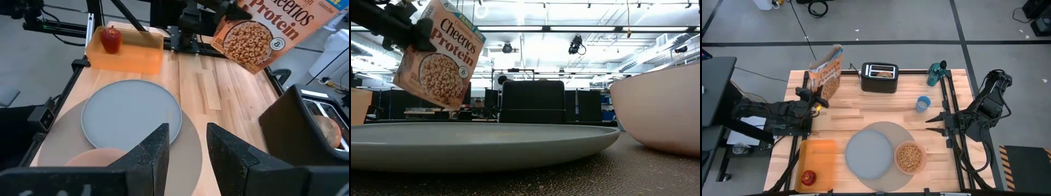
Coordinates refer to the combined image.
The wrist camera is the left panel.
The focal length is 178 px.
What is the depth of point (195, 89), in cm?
62.0
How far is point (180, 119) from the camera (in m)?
0.504
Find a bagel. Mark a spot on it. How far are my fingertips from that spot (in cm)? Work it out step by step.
Where the fingertips would meet: at (189, 129), depth: about 10.9 cm
Bagel: at (328, 130), depth: about 36.9 cm
Forward = object depth - fingertip depth = 36.9 - 10.9 = 26.0 cm
Right of the fingertips: about 31.6 cm
Down from the fingertips: about 4.8 cm
Straight-line distance = sqrt(forward^2 + right^2 + down^2) = sqrt(26.0^2 + 31.6^2 + 4.8^2) = 41.2 cm
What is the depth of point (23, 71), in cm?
155.4
